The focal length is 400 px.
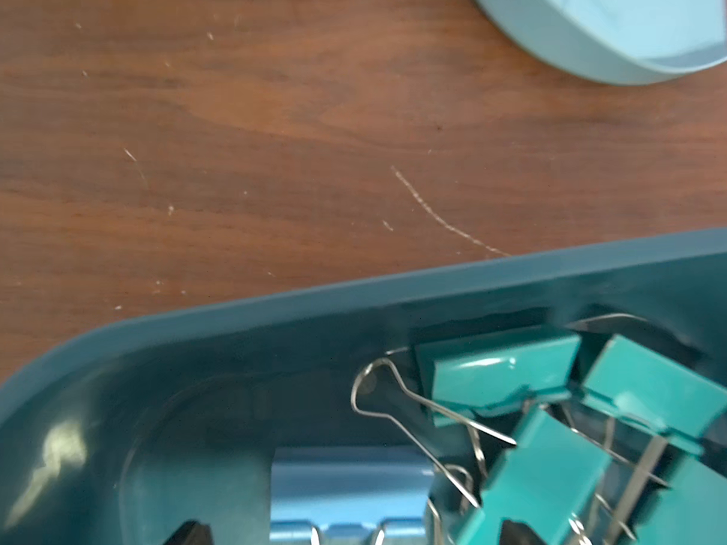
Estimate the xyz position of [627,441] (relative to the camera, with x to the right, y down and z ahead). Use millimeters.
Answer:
(99, 60, 153)

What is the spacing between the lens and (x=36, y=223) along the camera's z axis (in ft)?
0.427

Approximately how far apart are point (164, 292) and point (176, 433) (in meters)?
0.044

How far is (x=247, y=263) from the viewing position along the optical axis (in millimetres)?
141

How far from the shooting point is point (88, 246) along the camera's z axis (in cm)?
13.2

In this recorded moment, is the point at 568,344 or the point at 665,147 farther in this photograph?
the point at 665,147

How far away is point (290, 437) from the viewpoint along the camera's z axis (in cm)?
13.4

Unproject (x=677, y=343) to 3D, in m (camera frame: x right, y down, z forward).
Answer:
(0.123, 0.026, 0.162)

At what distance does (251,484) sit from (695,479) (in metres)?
0.160

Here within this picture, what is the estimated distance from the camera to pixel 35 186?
0.430 feet

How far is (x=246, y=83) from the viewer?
0.146 m

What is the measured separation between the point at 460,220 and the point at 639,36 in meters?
0.097

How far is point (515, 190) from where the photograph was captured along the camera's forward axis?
160mm

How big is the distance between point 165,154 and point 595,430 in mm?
182

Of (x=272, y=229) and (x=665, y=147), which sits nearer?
(x=272, y=229)

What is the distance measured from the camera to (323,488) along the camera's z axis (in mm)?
123

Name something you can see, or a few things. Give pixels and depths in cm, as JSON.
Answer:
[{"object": "blue clip", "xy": [347, 496], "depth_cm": 12.3}]

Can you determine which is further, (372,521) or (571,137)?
(571,137)
